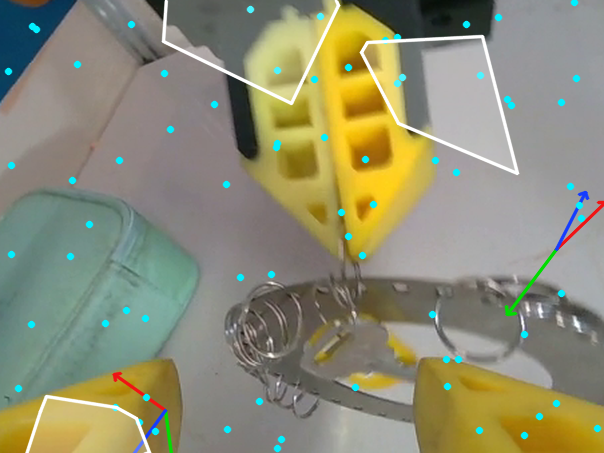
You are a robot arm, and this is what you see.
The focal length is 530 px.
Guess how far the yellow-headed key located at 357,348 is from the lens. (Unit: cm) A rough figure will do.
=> About 15 centimeters.
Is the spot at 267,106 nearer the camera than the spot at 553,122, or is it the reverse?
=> The spot at 267,106.
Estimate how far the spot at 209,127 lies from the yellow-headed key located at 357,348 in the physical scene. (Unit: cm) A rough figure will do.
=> About 50 centimeters.
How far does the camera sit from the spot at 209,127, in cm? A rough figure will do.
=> About 61 centimeters.
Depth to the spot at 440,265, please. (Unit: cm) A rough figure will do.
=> About 35 centimeters.
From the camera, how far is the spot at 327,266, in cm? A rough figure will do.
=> About 40 centimeters.
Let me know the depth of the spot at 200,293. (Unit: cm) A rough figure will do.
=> About 46 centimeters.
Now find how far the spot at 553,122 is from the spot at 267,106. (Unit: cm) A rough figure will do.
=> About 31 centimeters.
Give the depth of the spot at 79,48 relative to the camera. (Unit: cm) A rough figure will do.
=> About 80 centimeters.
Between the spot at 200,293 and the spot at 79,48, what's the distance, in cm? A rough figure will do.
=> About 54 centimeters.
